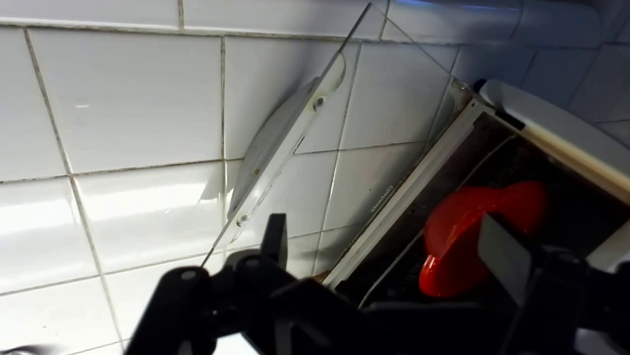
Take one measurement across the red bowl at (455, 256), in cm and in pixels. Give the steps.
True span: about 13.9 cm
Edges: (419, 282), (525, 181)
Span in pixels = sqrt((525 - 419)^2 + (282 - 181)^2) = 146 px
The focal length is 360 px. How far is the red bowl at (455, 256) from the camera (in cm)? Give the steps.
Distance from the camera = focal length * true span / span in pixels = 360 * 13.9 / 146 = 34.3 cm
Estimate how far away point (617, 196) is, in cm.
27.0
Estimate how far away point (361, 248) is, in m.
0.421
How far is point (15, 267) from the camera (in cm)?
29.5
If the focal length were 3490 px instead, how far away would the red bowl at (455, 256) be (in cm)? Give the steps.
Distance from the camera = focal length * true span / span in pixels = 3490 * 13.9 / 146 = 332.3 cm
